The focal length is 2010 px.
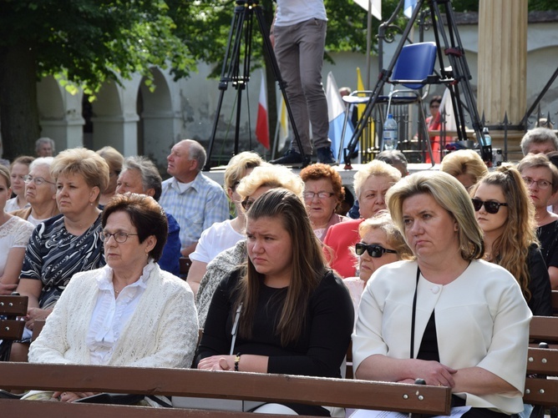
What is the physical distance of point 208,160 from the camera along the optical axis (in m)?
19.4

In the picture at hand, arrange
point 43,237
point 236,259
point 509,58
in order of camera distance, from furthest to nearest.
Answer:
point 509,58 → point 43,237 → point 236,259

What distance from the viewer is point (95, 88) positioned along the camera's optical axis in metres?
40.1

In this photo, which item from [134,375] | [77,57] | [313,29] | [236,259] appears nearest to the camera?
[134,375]

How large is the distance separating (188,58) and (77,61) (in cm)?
794

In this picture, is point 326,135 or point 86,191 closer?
point 86,191

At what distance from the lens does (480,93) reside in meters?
24.3

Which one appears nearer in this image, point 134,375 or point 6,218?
point 134,375

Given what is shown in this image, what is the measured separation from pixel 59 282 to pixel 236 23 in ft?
23.2

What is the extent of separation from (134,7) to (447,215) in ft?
99.2

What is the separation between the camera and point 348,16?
163 feet

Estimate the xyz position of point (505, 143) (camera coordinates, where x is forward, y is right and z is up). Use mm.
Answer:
(20601, 2319, 666)

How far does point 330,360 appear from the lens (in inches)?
331

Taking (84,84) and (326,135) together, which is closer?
(326,135)

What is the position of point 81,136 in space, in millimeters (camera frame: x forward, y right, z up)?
(57515, -5644, 2076)

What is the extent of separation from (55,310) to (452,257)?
7.69 ft

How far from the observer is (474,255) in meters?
8.17

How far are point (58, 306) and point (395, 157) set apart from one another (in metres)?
6.87

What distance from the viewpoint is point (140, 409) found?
24.8 ft

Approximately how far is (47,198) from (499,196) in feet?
17.5

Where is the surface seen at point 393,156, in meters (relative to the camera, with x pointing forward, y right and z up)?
(16.16, 0.92, 0.42)

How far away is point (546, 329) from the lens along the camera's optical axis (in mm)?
9261

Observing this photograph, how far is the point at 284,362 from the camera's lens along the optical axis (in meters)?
8.38
